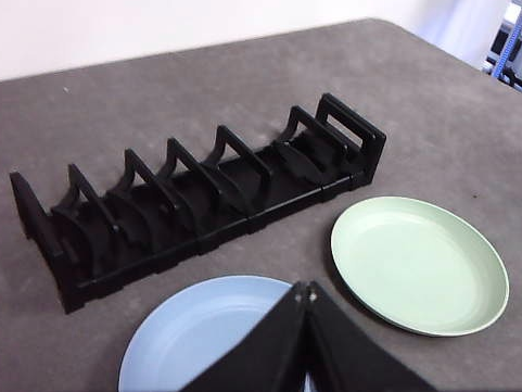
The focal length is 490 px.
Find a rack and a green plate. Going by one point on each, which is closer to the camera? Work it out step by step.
Rack: pixel (103, 242), depth ≈ 48.6 cm
Green plate: pixel (411, 258), depth ≈ 57.6 cm
Compare the depths: 48.6 < 57.6
Closer: rack
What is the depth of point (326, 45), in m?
1.005
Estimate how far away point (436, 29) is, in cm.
138.2
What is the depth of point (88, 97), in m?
0.709
